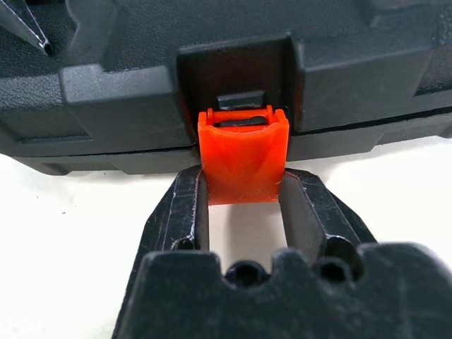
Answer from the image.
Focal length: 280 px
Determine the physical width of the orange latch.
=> about 2.7 cm
